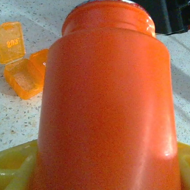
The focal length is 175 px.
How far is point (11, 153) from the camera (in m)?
0.065
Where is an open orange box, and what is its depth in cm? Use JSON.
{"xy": [23, 77], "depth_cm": 17.8}
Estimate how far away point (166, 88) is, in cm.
6.2
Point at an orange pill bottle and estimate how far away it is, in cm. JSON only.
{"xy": [107, 101], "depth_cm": 5.1}
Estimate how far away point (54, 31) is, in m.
0.257
